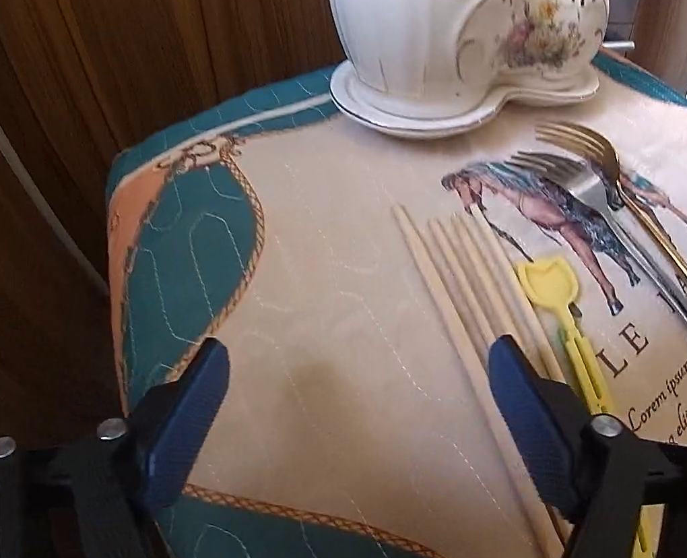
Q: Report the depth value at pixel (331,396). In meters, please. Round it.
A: 0.14 meters or so.
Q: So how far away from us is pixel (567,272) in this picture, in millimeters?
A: About 158 millimeters.
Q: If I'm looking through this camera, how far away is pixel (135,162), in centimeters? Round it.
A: About 23 centimeters.
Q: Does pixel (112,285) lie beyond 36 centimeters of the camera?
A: Nope
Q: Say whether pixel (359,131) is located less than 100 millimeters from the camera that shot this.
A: Nope
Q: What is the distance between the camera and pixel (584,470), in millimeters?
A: The camera is 65 millimeters from pixel (584,470).
